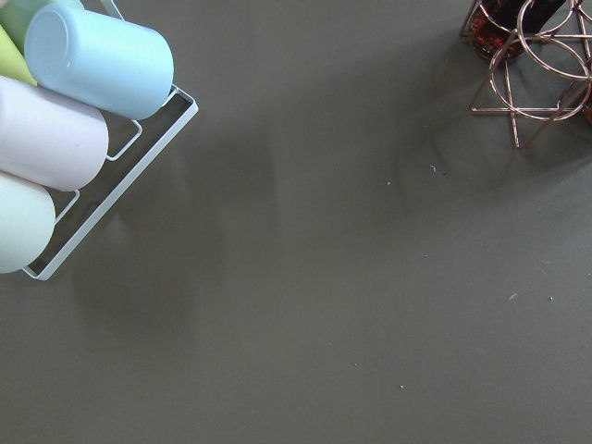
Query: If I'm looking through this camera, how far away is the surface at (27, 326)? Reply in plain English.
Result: Depth: 39.6 centimetres.
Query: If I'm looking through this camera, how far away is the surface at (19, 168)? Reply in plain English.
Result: Depth: 30.3 centimetres.
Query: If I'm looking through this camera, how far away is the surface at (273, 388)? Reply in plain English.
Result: Depth: 37.1 centimetres.
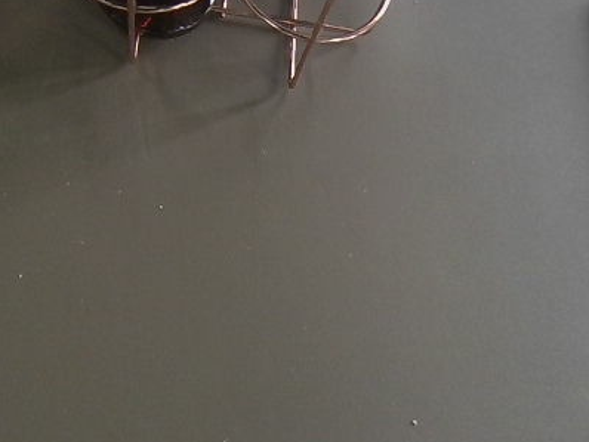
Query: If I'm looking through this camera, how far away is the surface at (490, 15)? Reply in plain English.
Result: Depth: 44.9 centimetres.
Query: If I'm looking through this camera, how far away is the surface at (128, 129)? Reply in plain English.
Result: Depth: 37.7 centimetres.
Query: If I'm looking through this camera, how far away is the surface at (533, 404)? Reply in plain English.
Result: Depth: 38.5 centimetres.
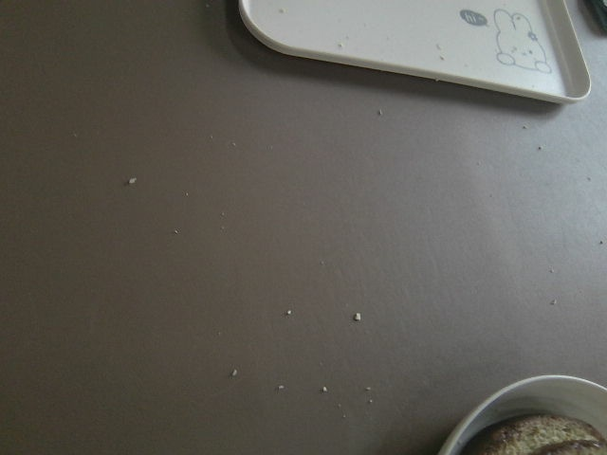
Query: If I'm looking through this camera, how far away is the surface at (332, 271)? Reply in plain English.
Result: Depth: 25.3 centimetres.
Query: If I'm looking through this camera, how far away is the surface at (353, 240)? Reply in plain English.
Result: Depth: 26.4 centimetres.
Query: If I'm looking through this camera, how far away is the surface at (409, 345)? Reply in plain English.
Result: Depth: 25.4 centimetres.
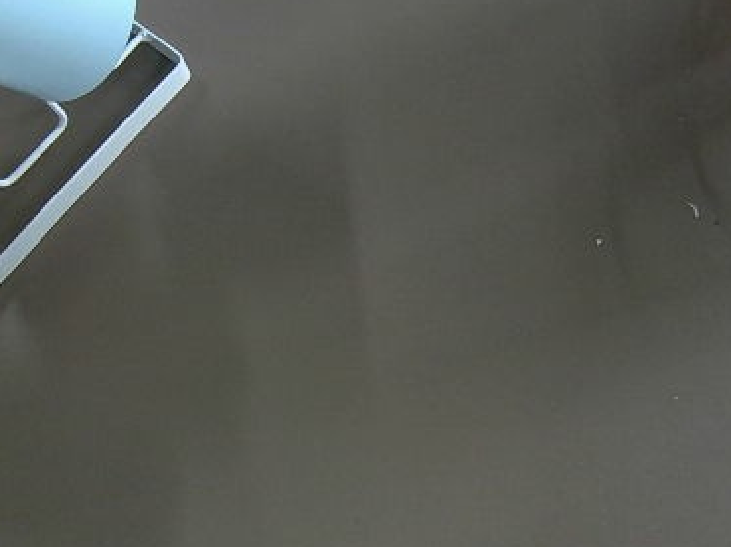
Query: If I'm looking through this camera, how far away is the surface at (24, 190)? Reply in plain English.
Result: Depth: 44.2 centimetres.
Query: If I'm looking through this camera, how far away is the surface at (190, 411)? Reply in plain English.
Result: Depth: 40.3 centimetres.
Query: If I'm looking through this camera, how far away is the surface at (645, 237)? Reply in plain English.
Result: Depth: 41.1 centimetres.
